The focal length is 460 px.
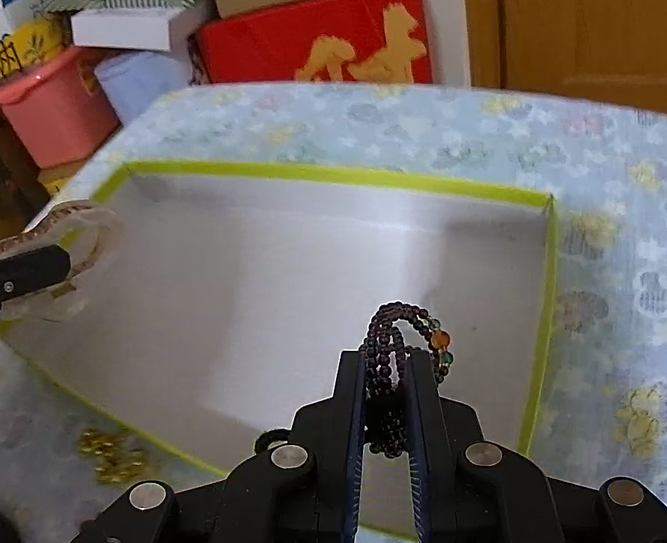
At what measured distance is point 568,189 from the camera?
0.752 ft

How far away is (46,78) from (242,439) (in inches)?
31.13

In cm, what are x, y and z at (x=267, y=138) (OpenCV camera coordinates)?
(-5.0, -9.8, 33.2)

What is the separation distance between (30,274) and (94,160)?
0.831 ft

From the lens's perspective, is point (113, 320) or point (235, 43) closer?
point (113, 320)

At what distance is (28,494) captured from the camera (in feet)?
0.587

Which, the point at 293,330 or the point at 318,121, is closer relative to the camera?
the point at 293,330

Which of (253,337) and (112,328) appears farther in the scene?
(112,328)

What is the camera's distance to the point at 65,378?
0.222 metres

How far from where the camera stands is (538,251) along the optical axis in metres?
0.200

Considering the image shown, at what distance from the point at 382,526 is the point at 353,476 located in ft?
0.290

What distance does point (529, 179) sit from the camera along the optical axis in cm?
24.2

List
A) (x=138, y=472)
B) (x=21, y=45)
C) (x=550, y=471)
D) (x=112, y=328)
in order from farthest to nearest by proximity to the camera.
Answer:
(x=21, y=45) > (x=112, y=328) > (x=138, y=472) > (x=550, y=471)

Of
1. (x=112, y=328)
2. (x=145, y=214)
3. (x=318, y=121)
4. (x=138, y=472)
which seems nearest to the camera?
(x=138, y=472)

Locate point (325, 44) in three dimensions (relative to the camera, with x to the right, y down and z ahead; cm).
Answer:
(-2.1, -38.1, 71.1)

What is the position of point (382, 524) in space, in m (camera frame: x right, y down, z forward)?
(0.015, 0.088, 0.142)

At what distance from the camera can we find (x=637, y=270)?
18.5 cm

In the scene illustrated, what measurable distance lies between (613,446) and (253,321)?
16.8 cm

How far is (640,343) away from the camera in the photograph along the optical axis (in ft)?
0.532

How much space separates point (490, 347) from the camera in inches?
7.12

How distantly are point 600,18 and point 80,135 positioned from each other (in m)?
1.049

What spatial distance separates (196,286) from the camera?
244 mm

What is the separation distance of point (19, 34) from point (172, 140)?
599 millimetres
